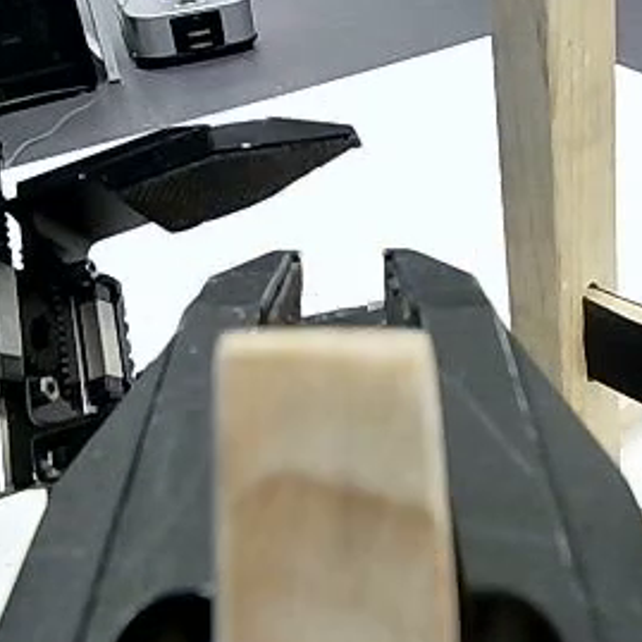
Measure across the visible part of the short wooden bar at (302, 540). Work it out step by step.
True span ~ 1.9 cm
Opposite edges: (213, 540), (452, 540)
Span in the image = 452 - 213 = 239 px
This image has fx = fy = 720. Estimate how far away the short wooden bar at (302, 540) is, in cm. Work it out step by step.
Depth = focal length * true span / span in the image = 720 * 1.9 / 239 = 5.7 cm
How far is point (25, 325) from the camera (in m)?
0.197
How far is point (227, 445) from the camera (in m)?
0.061
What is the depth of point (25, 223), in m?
0.203
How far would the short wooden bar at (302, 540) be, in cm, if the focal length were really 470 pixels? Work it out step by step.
Depth = focal length * true span / span in the image = 470 * 1.9 / 239 = 3.7 cm
